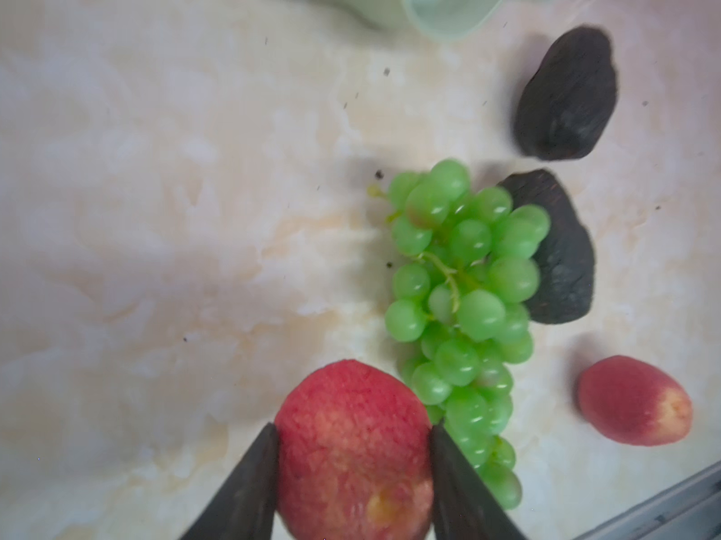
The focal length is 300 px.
d(the point at x=620, y=150, the point at x=240, y=112) (inches)	11.9
proximity winner the point at x=558, y=104 vs the point at x=618, y=147	point at x=558, y=104
distance between the point at x=618, y=147 and the point at x=65, y=425 (inches)	15.8
the point at x=65, y=425 depth (inches)	4.9
depth at the point at x=434, y=216 (inches)	5.0
farther-by the point at x=620, y=150 vs the point at x=414, y=267 (inches)	4.6
camera depth of the point at x=240, y=112 (inches)	6.3
